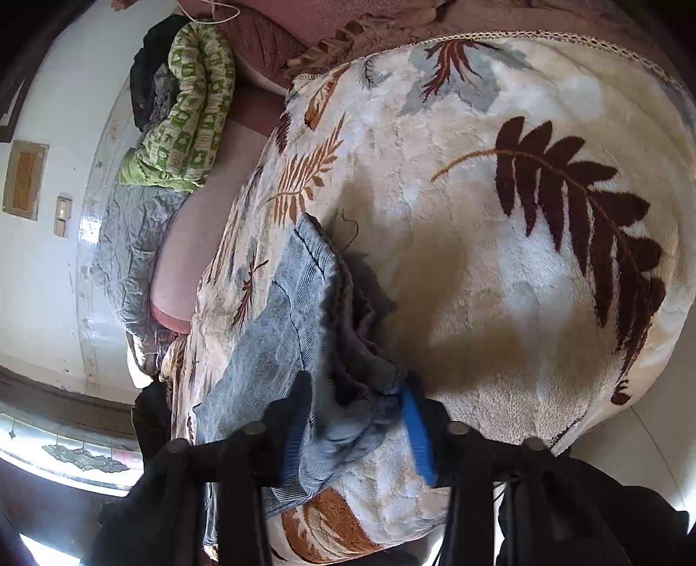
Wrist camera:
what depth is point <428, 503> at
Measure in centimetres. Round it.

About 11 cm

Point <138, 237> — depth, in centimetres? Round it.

About 56 cm

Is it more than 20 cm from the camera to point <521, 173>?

Nope

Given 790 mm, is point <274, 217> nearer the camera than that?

Yep

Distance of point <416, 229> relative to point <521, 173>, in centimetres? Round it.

About 6 cm

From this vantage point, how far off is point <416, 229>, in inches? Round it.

About 5 in

